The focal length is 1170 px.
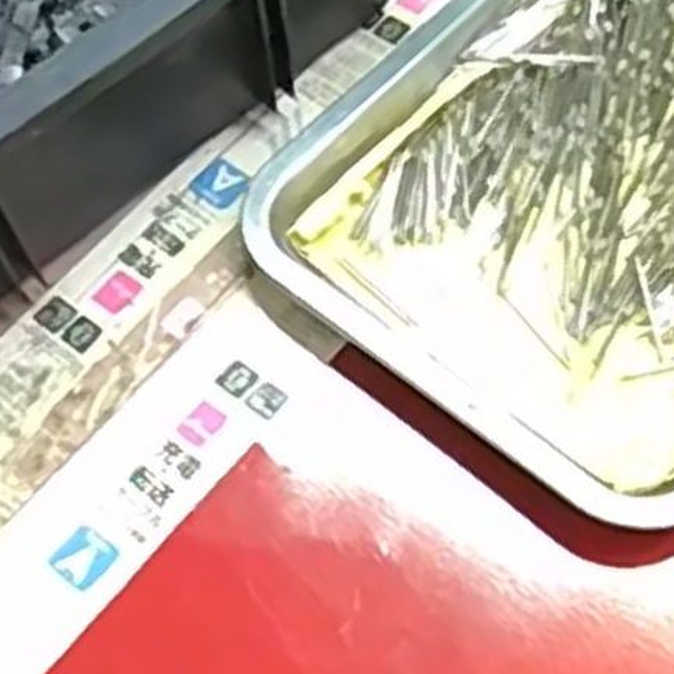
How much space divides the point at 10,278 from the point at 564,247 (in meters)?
0.215

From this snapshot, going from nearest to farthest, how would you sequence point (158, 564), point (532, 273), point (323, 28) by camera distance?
point (158, 564), point (532, 273), point (323, 28)

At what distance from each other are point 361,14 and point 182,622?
0.279 m

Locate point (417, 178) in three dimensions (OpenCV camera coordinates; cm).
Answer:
(3.2, -6.2, 46.9)

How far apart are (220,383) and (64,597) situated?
9.5 cm

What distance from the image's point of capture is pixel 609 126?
1.567 feet

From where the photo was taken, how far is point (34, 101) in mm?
394

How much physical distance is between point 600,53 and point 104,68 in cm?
21.1

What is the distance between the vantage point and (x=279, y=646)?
37.8 centimetres

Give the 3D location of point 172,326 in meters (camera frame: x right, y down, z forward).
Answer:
(-0.062, -0.004, 0.453)

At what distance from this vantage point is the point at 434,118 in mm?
481

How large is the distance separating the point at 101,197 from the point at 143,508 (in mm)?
140

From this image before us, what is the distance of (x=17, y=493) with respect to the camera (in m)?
0.424

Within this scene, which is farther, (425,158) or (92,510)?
(425,158)

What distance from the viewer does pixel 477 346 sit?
1.413ft

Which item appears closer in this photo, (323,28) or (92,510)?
(92,510)

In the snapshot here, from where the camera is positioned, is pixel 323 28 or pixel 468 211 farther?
pixel 323 28

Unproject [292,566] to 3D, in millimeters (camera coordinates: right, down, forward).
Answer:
(-15, 78, 392)

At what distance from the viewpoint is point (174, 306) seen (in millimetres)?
459

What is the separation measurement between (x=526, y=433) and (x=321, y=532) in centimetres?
7.8

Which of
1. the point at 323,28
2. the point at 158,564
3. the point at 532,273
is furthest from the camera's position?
the point at 323,28

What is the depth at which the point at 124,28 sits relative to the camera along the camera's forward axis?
15.86 inches

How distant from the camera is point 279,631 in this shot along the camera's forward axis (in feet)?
1.249
